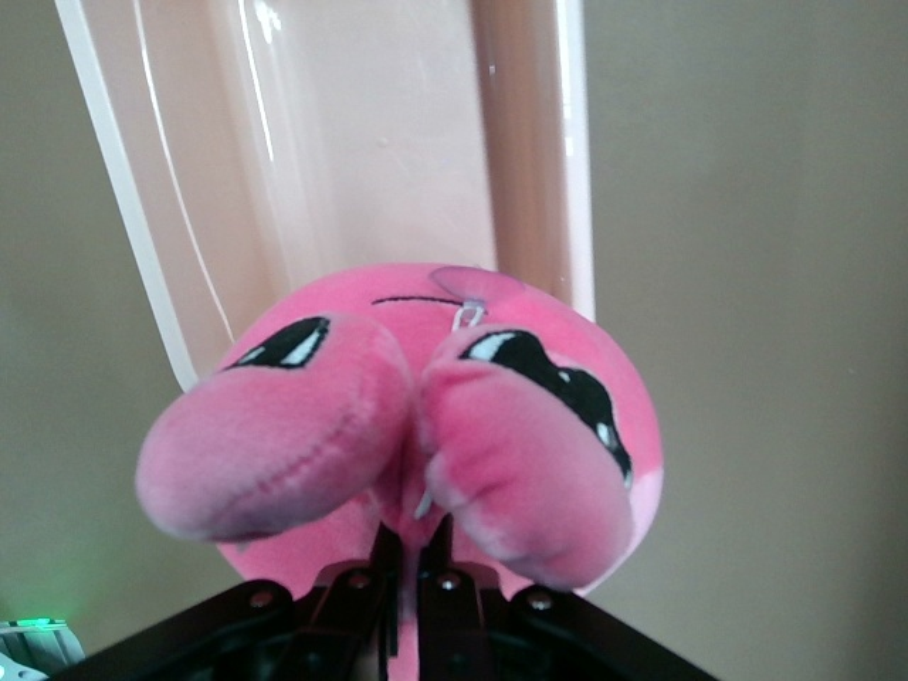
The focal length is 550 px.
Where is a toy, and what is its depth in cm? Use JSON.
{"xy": [402, 396], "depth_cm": 12.2}
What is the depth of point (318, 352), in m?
0.119
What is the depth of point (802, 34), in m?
0.371
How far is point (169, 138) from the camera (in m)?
0.311
